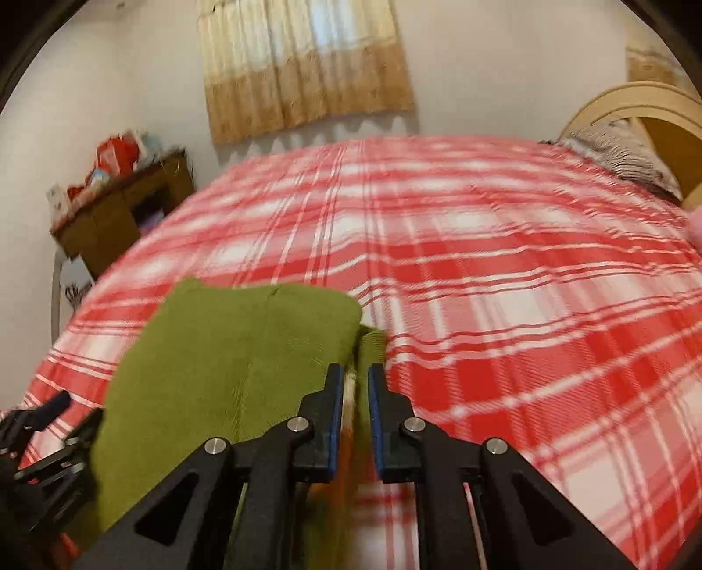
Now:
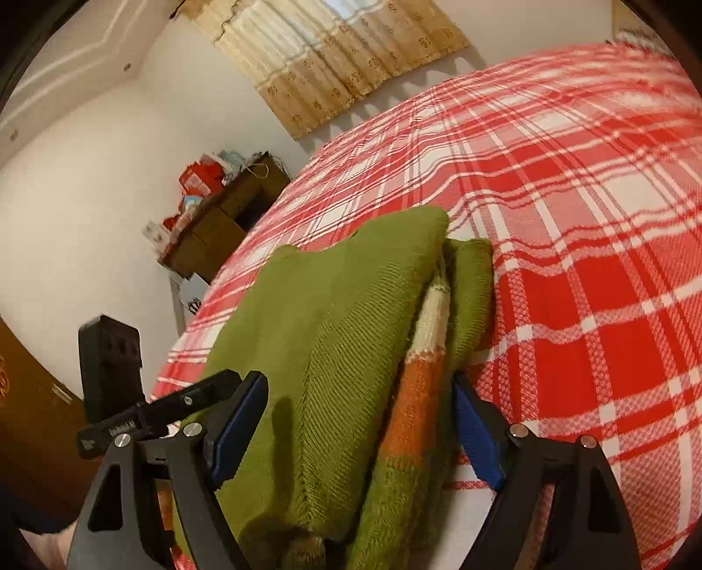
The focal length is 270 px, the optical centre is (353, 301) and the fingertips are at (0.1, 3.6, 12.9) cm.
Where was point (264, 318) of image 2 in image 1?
[169, 354]
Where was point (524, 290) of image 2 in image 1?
[410, 379]
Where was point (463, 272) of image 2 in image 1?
[365, 355]
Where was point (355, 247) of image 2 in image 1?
[276, 311]
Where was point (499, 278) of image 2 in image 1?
[390, 366]
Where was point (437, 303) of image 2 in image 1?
[352, 390]
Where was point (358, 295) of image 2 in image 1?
[278, 363]
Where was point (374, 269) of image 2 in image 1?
[296, 341]
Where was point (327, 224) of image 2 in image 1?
[230, 261]
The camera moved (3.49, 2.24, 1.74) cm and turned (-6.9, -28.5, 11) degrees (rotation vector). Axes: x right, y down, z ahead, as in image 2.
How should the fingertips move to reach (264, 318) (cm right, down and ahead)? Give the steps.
Same point in image 1: (169, 354)
Lens distortion: too large to triangulate
Depth by eye ≈ 22.1 cm
Right of the camera ≈ -7.5 cm
Down from the camera ≈ 1.5 cm
Offset = (right, down, depth) − fingertips = (-7.5, 1.5, 22.1) − (0.1, 3.6, 12.9) = (-7.6, -2.1, 9.2) cm
Between the fingers? no
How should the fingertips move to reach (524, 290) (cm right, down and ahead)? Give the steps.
Same point in image 1: (410, 379)
Lens distortion: too large to triangulate
Depth by eye ≈ 11.3 cm
Right of the camera ≈ 8.4 cm
Down from the camera ≈ -0.5 cm
Offset = (right, down, depth) − fingertips = (8.4, -0.5, 11.3) − (0.1, 3.6, 12.9) = (8.3, -4.1, -1.6) cm
Between the fingers? no
